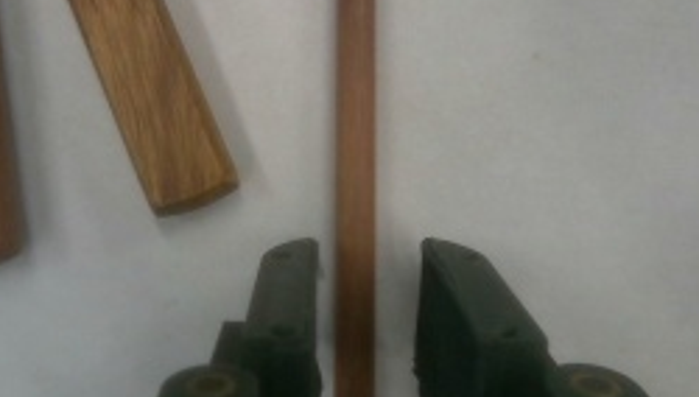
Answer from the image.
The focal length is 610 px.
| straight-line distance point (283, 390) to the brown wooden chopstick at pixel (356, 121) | 5.7 centimeters |
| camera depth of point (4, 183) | 10.5 centimeters |
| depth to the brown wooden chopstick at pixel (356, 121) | 11.2 centimeters |
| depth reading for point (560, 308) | 11.6 centimeters |
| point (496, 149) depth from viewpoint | 11.6 centimeters |
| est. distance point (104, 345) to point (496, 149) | 8.3 centimeters |
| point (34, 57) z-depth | 11.2 centimeters |
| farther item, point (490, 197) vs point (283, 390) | point (490, 197) |
